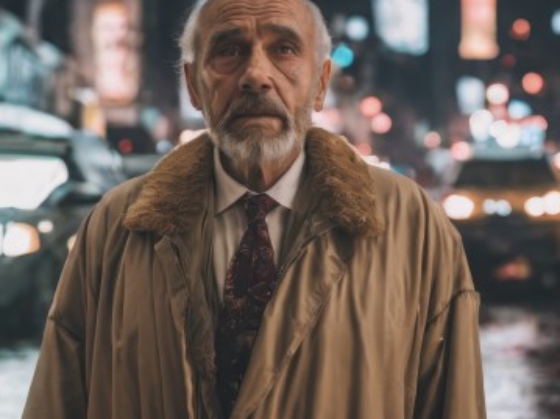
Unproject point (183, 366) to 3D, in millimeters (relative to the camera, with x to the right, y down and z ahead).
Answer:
(-229, 373, 2457)

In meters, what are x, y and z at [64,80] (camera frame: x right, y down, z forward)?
(-9.13, -5.49, 43.80)

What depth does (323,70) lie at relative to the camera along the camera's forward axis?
2950 mm

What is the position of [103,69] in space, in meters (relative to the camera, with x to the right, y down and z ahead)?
(-8.18, -6.51, 47.90)

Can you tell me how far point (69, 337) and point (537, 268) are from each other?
11409 mm

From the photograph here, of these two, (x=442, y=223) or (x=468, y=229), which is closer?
(x=442, y=223)

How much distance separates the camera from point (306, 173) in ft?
9.32

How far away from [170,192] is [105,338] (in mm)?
411

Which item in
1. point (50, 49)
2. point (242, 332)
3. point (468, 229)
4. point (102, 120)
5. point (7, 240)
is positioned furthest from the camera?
point (102, 120)

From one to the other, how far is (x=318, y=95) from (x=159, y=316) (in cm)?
85

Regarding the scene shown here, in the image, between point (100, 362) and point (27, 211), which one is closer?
point (100, 362)

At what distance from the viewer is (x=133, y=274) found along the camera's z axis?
2600 mm

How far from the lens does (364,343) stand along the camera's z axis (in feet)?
8.12

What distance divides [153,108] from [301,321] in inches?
2341

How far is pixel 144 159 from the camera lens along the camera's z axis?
58.6 ft

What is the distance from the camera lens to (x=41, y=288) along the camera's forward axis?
8830 mm

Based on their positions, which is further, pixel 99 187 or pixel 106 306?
pixel 99 187

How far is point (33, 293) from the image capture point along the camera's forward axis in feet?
28.7

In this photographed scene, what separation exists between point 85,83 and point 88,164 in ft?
126

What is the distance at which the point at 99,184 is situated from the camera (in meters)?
9.86

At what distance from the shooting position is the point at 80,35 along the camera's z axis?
47.6 m

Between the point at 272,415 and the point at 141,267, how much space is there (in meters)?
0.51

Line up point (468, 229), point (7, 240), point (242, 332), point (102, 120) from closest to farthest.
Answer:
point (242, 332) < point (7, 240) < point (468, 229) < point (102, 120)
